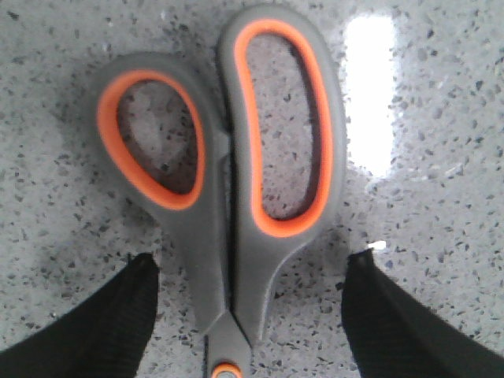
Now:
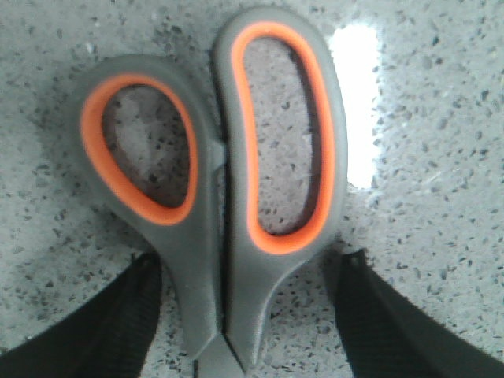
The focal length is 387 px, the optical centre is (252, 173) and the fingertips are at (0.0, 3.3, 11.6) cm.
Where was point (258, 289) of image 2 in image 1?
[263, 271]
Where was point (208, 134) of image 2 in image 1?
[214, 125]
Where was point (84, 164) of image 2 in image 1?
[101, 154]
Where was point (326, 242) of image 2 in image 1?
[326, 227]
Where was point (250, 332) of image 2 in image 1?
[256, 311]
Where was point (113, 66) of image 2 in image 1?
[126, 62]
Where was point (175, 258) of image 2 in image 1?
[185, 241]
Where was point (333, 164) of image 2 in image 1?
[331, 153]
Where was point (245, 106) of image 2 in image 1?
[248, 98]
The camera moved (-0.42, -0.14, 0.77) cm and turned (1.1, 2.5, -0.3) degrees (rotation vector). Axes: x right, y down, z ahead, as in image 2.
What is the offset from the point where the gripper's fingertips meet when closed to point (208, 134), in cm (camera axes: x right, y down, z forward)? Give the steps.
In image 1: (214, 125)
Lens distortion: small
Corrected for the turn = (214, 125) rotated by (-1.1, -2.5, 0.3) degrees = (197, 132)
Parallax in x = 197 − 208 = -11 px
Pixels from centre = 197 − 252 = -55 px
Depth = (focal length × move right − pixels from centre × move ahead) / parallax = (387 × (-0.42) − (-55) × 0.77) / (-11) = (-162.54 − (-42.35)) / (-11) = -120.19 / (-11) = 10.9 cm
Right of the camera = (x − centre x) × depth / focal length = (208 − 252) × 10.9 / 387 = -1.2 cm
Down from the camera = (y − centre y) × depth / focal length = (134 − 173) × 10.9 / 387 = -1.1 cm
From the fingertips = (right, down, depth) − fingertips = (-1.2, -1.1, 10.9) − (0.0, 3.3, 11.6) = (-1.2, -4.4, -0.7) cm
Between the fingers? no
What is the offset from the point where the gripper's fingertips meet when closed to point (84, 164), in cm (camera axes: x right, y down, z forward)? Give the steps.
In image 1: (101, 154)
Lens distortion: small
Corrected for the turn = (101, 154) rotated by (-1.1, -2.5, 0.3) degrees = (81, 160)
Parallax in y = 160 − 164 = -4 px, too small to triangulate
Depth ≈ 11.3 cm
Right of the camera = (x − centre x) × depth / focal length = (84 − 252) × 11.3 / 387 = -4.9 cm
Down from the camera = (y − centre y) × depth / focal length = (164 − 173) × 11.3 / 387 = -0.3 cm
From the fingertips = (right, down, depth) − fingertips = (-4.9, -0.3, 11.3) − (0.0, 3.3, 11.6) = (-4.9, -3.6, -0.3) cm
Between the fingers? no
